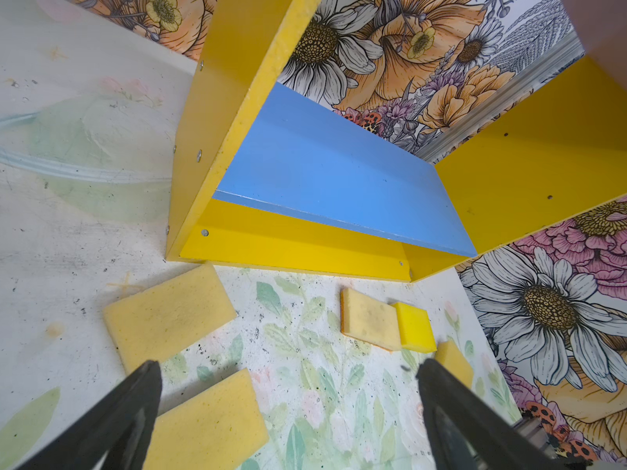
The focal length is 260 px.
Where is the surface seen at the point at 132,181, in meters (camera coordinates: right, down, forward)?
(-0.231, -0.063, 0.317)

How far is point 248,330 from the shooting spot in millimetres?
329

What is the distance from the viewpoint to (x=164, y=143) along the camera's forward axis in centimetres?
36.9

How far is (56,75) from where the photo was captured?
0.312 meters

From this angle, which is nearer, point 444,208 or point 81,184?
point 81,184

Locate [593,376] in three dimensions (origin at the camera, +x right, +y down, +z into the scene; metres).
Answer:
(0.599, 0.283, 0.634)

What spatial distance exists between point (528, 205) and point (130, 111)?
25.01 inches

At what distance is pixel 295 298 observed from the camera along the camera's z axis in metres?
0.396

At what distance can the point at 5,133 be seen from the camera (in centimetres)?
25.3

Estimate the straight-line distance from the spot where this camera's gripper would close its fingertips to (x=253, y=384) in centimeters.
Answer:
24.7

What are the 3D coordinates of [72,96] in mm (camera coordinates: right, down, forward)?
(-316, -170, 314)

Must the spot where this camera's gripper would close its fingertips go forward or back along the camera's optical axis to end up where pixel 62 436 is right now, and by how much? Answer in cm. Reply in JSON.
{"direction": "back", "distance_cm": 3.7}

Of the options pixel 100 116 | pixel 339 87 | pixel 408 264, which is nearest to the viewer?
pixel 100 116

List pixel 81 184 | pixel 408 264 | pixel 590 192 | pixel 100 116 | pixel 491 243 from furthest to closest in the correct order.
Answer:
pixel 408 264, pixel 491 243, pixel 590 192, pixel 100 116, pixel 81 184

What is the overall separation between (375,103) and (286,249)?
522 millimetres

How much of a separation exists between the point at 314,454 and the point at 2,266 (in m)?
0.362

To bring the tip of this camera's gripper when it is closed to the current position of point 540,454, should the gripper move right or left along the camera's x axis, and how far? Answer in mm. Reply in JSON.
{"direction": "right", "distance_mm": 60}

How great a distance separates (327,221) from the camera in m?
0.297

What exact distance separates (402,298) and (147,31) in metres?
0.693

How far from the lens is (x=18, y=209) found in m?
0.235

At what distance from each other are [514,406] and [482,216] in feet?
1.435

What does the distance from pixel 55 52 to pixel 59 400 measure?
40.7 centimetres

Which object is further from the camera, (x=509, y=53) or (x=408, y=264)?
(x=509, y=53)

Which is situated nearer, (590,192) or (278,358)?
(278,358)

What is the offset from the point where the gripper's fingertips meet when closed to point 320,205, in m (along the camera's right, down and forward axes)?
(0.016, -0.079, 0.197)

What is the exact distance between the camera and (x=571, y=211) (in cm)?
42.2

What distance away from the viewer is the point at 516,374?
73.0 cm
